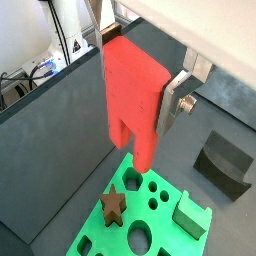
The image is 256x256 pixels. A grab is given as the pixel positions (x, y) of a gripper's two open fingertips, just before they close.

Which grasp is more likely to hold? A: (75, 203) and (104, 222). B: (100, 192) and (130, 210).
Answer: B

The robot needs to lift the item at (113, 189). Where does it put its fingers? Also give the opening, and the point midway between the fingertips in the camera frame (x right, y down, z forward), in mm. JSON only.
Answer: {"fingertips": [[99, 214], [130, 202]], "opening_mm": 71, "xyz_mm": [-21, 130, 342]}

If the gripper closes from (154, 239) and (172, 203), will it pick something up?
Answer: No

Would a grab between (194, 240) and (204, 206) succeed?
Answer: Yes

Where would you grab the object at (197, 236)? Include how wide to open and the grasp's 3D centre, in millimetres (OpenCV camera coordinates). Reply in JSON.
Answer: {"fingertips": [[174, 196], [205, 241]], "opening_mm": 85, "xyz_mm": [136, 141, 329]}

